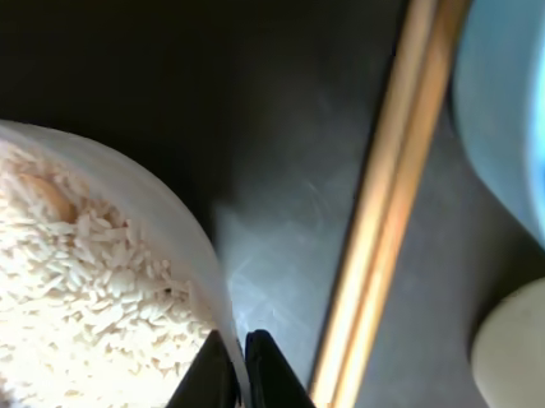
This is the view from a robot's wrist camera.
A straight line from the spot at pixel (458,276) to the chopsticks at (386,191) would be four centimetres long.
Looking through the camera, the spot at pixel (160,288) is about eleven centimetres away.
The distance separating the spot at pixel (291,231) and the spot at pixel (110,135) is roughly six centimetres.
Given the spot at pixel (123,292) and the spot at pixel (458,276), the farther one from the lens is the spot at pixel (458,276).
The chopsticks at (386,191) has a depth from the camera of thirteen centimetres.
The spot at pixel (375,176) is at a depth of twelve centimetres.
